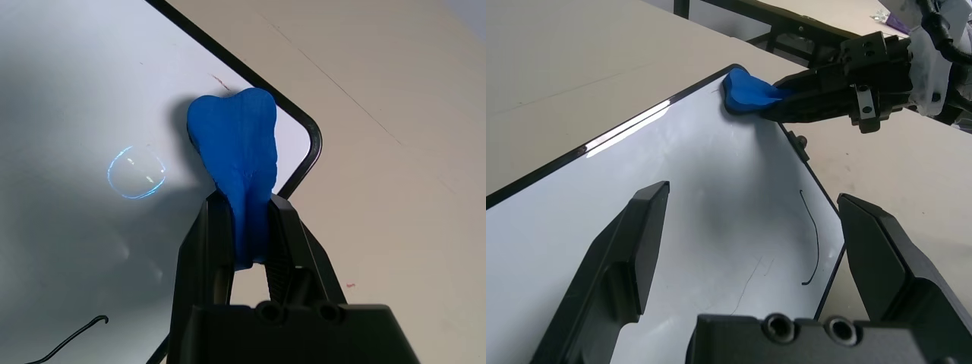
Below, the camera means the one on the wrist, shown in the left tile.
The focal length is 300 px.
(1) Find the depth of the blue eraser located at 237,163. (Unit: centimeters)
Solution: 11.7
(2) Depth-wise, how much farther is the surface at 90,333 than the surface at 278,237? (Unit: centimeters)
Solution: 6.0
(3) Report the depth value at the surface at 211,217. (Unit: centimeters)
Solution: 10.0
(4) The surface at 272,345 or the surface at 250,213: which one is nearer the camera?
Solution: surface at 272,345
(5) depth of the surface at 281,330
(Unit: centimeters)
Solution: 6.0
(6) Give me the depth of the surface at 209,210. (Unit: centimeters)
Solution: 10.4
